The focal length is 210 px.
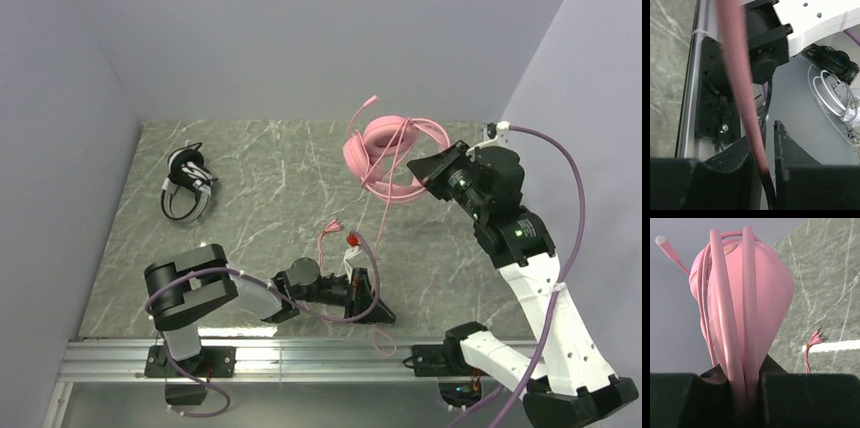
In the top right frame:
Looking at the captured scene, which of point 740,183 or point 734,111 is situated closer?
point 740,183

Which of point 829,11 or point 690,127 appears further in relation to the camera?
point 690,127

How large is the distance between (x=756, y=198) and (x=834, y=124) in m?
0.54

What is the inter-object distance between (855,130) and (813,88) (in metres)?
0.19

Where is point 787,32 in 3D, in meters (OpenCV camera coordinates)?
(0.038, -0.085, 0.241)

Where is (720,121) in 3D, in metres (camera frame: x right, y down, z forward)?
(-0.048, 0.023, 0.311)

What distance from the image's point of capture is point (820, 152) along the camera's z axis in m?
0.48

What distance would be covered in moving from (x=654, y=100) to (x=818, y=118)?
407 mm

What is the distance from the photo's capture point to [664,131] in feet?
0.86

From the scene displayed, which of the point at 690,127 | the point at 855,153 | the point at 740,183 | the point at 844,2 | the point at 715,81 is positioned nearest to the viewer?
the point at 740,183

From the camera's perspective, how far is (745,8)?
26.2 centimetres

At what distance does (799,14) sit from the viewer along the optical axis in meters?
0.25

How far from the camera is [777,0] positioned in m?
0.26

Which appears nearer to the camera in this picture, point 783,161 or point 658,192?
point 658,192

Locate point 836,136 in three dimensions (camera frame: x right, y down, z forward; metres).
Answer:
(0.229, 0.088, 0.577)

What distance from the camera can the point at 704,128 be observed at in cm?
28.9

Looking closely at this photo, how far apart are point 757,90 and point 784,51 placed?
0.17 m

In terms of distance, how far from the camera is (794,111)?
486 mm

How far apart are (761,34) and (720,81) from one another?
10.5 centimetres

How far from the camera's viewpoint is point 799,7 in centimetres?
25.1

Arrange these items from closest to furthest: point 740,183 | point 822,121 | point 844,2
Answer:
point 740,183 < point 844,2 < point 822,121

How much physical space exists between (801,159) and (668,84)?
10.32 inches

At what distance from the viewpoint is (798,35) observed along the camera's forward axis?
244 millimetres
